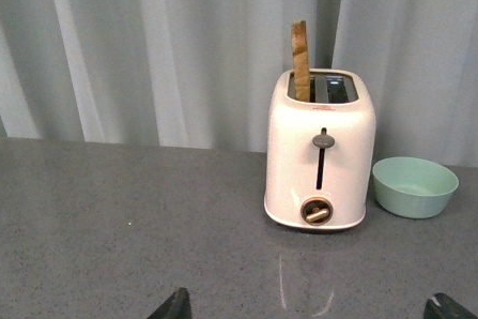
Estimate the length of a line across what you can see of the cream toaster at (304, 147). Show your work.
Actual span ≈ 12.3 cm
Edges: (267, 145), (371, 152)
Span in pixels = √((371 − 267)² + (152 − 145)²) = 104 px
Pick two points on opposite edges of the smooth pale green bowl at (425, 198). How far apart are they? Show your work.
Actual span ≈ 11.2 cm
Edges: (374, 187), (457, 187)
Span in pixels = 457 − 374 = 83 px
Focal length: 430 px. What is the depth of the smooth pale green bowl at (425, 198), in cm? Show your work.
Distance = focal length × actual span / span in pixels = 430 × 11.2 / 83 = 58.0 cm
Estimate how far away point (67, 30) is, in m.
0.676
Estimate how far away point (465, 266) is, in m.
0.510
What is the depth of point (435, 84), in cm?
67.8
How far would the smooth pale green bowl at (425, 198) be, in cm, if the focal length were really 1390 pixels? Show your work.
Distance = focal length × actual span / span in pixels = 1390 × 11.2 / 83 = 187.6 cm
